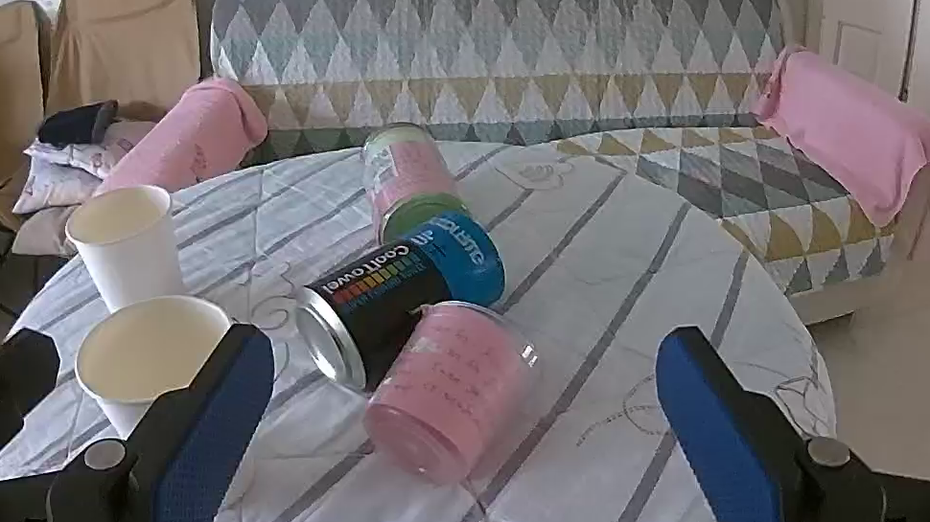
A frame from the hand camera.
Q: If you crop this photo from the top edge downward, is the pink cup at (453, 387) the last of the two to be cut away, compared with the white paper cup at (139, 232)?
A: Yes.
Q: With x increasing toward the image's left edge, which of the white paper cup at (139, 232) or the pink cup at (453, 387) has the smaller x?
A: The pink cup.
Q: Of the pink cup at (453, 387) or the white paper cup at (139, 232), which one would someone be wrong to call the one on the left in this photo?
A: The pink cup.
